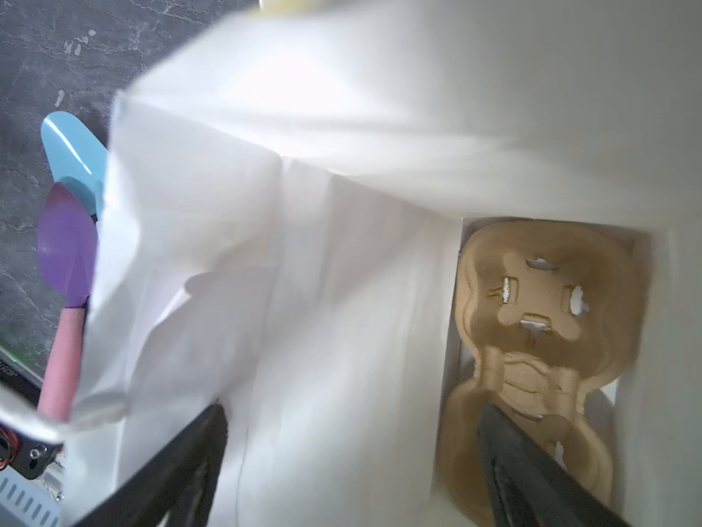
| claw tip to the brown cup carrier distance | 12 centimetres. |
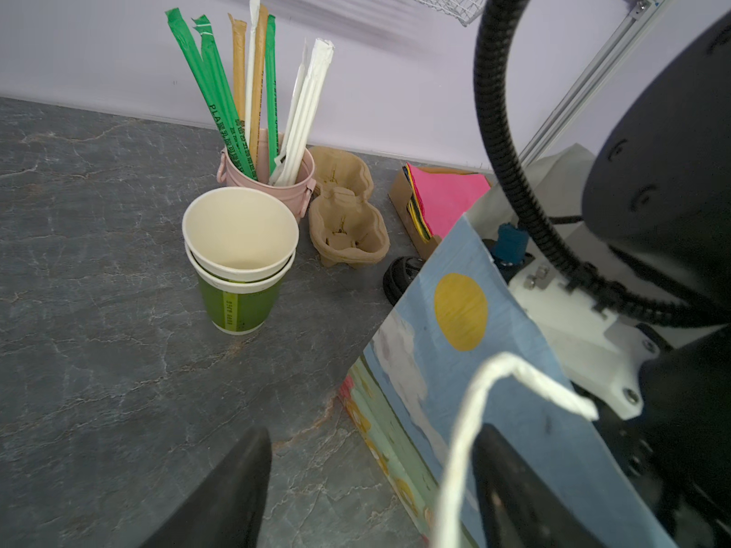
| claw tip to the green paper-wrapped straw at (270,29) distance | 38 centimetres. |
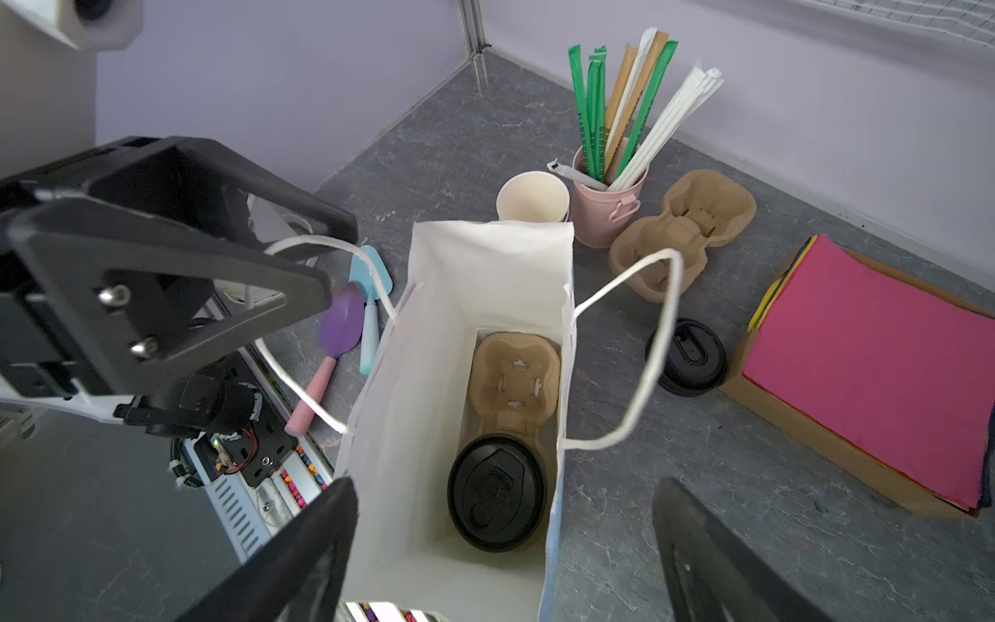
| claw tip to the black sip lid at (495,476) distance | 23 centimetres. |
